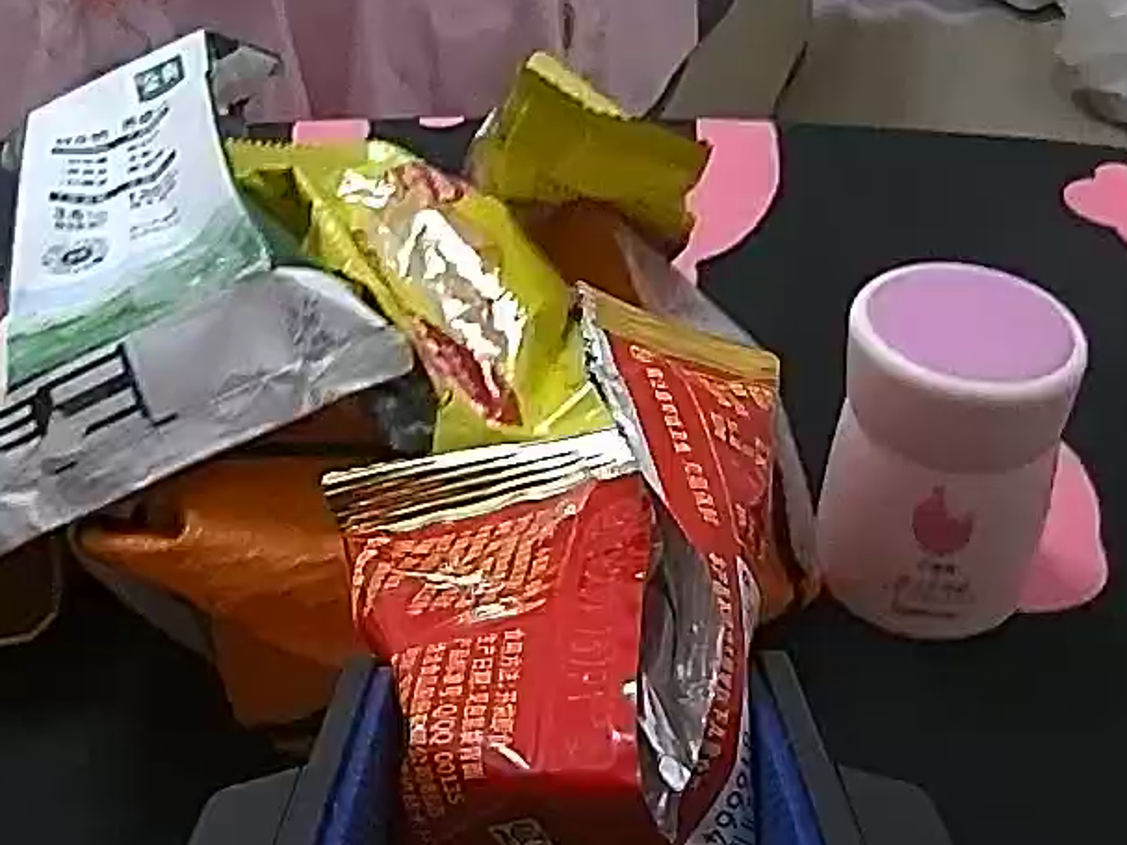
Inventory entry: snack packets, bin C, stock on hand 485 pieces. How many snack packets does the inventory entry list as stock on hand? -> The entry lists 485 pieces in stock.
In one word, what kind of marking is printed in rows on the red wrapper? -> Text
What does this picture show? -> A gripper is at a red wrapper in front of a pile of crumpled packets, with a pale pink lidded container standing to the right.
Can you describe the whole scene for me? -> Several crumpled packets in red, yellow, orange, and white and green are heaped on a black surface with pink shapes on it. A pale pink container with a lilac-topped lid stands to the right of the pile. The dark jaws of a gripper, with blue inner faces, come in from the bottom around the red wrapper.
Estimate the camera's range to the red snack wrapper seen at (544, 682). Answer in centimeters. Roughly is fine. Return JSON. -> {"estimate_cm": 11}
